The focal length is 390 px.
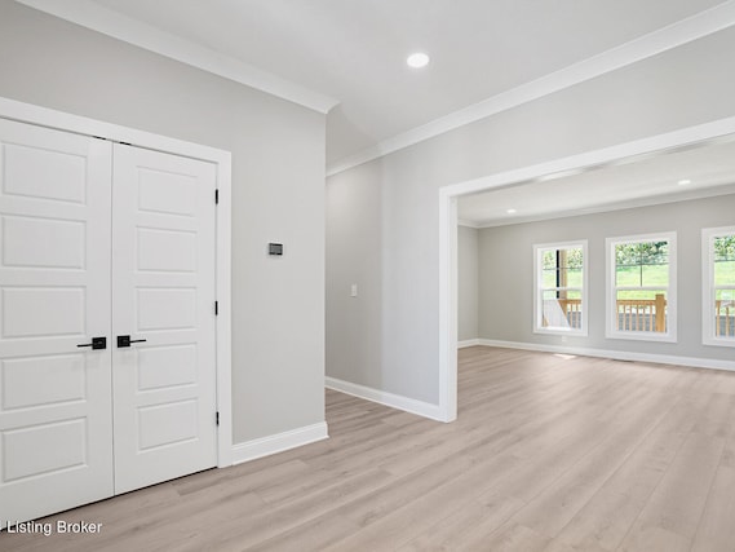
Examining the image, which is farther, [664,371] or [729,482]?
[664,371]

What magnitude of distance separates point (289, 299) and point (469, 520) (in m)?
1.98

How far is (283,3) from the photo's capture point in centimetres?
232

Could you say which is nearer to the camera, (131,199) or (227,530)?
(227,530)

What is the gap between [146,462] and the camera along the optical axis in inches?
99.5

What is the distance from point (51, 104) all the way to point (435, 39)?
7.85 ft

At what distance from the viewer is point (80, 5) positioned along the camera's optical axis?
2.30m

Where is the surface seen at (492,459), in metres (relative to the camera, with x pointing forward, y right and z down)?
(2.97, 0.94, 1.38)

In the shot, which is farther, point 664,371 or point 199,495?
point 664,371

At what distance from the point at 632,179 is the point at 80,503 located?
272 inches

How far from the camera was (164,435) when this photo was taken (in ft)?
8.52

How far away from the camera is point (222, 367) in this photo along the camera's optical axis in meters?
2.83

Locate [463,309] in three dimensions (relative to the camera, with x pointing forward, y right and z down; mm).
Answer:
(8940, 2163, 760)

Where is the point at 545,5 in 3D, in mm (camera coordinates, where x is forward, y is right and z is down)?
(2341, 1055, -1598)

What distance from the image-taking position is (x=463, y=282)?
8948 mm

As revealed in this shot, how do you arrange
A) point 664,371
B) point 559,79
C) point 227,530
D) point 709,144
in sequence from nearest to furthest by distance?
point 227,530 → point 709,144 → point 559,79 → point 664,371

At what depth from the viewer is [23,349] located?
2149mm

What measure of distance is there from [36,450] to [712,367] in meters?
8.33

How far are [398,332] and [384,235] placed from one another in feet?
3.62

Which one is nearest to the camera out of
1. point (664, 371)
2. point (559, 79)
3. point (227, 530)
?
point (227, 530)

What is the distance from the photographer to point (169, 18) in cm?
246

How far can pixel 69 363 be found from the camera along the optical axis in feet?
7.45

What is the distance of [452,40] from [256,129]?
1.57 metres
